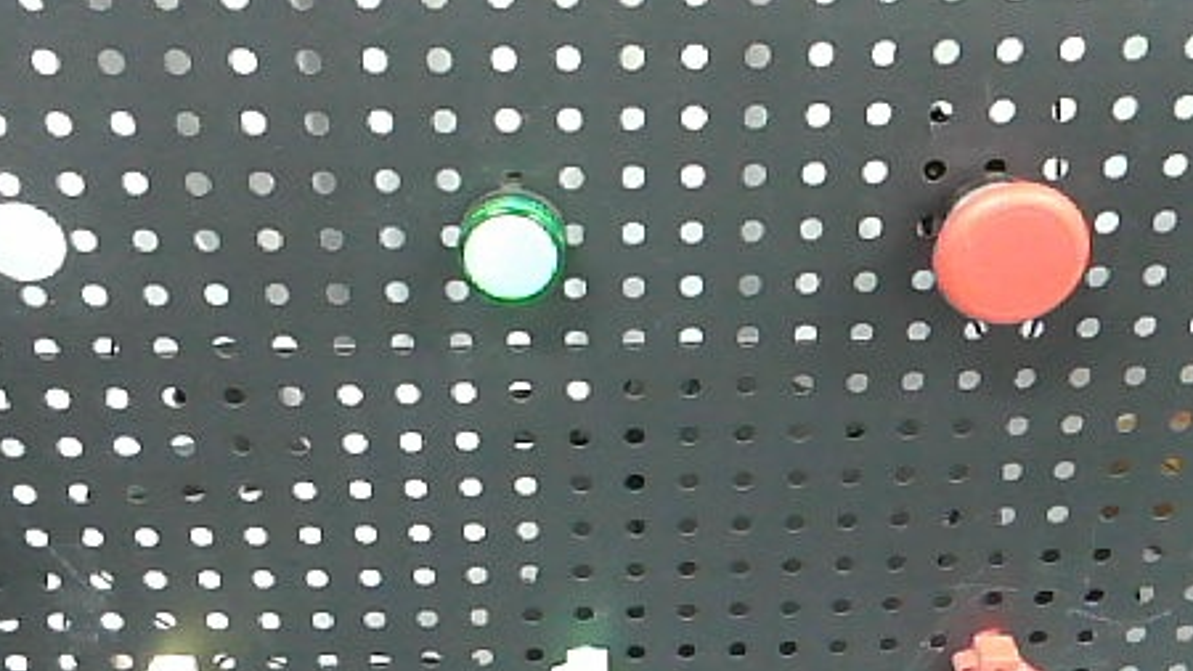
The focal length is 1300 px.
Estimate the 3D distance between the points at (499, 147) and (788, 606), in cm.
16.8
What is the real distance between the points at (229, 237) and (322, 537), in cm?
9.7
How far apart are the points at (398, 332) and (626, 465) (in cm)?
7.6
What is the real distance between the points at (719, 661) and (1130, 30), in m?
0.220
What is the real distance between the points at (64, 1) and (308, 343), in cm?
10.3
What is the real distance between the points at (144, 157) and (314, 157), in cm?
4.3
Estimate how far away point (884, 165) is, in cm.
33.8
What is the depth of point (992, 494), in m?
0.387
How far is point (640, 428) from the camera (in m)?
0.372
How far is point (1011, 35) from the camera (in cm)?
32.6
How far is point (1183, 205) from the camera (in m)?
0.350
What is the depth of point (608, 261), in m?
0.349
